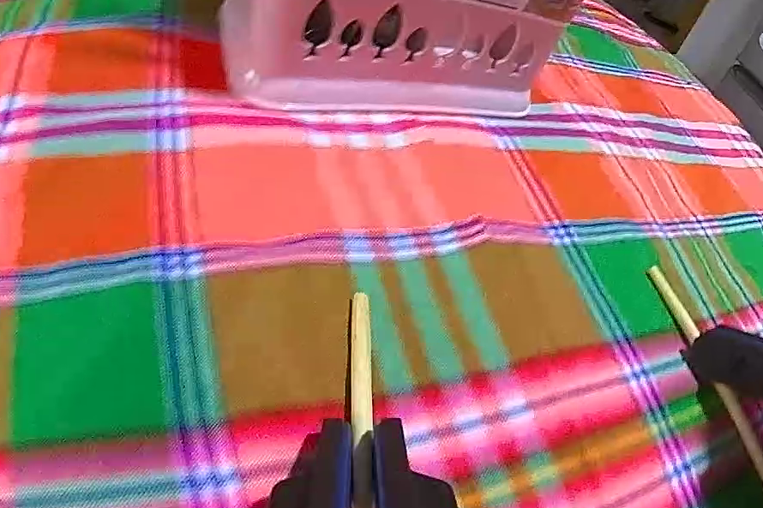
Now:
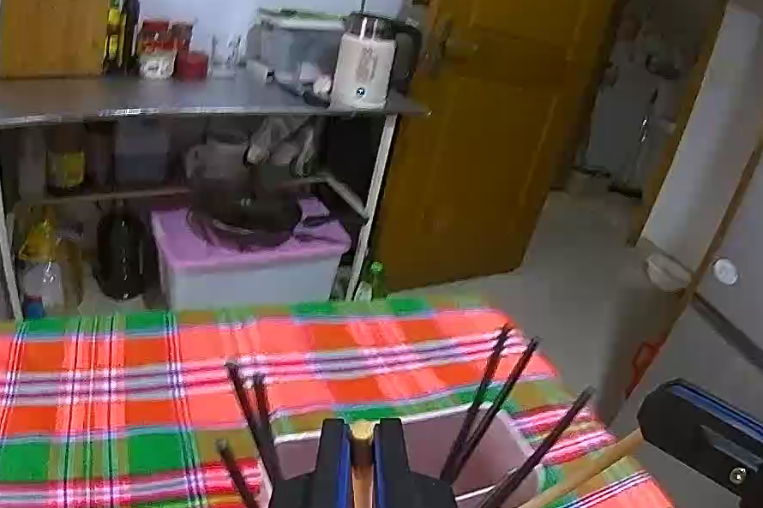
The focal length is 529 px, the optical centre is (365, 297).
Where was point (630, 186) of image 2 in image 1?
[666, 19]
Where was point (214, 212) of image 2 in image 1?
out of view
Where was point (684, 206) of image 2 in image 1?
[722, 36]
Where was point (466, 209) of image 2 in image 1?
out of view
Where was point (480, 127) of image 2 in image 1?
out of view
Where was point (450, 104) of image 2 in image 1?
out of view
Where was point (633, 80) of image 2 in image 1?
out of view
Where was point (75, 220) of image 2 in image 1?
out of view
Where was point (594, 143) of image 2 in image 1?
out of view
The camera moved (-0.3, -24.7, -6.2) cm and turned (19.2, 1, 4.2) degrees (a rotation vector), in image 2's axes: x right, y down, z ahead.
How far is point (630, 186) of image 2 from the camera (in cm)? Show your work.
In image 1: (666, 19)
Lens distortion: too large to triangulate
Depth by eye ≈ 366.1 cm
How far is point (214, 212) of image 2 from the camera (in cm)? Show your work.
In image 1: out of view, so can't triangulate
Depth by eye ≈ 139.4 cm
